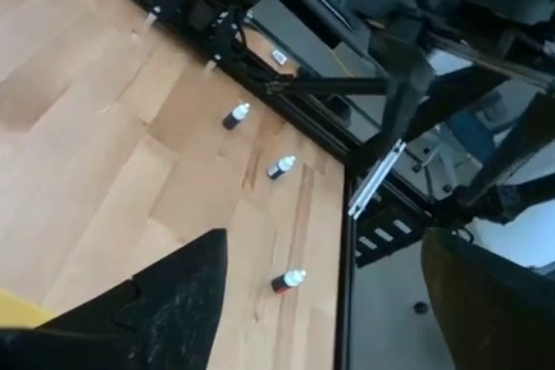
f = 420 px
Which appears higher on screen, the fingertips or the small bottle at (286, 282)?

In the photo, the fingertips appear higher than the small bottle at (286, 282).

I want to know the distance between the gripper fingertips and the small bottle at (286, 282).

The distance separating the small bottle at (286, 282) from the fingertips is 0.397 metres.

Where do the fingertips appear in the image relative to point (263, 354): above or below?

In the image, the fingertips are above point (263, 354).

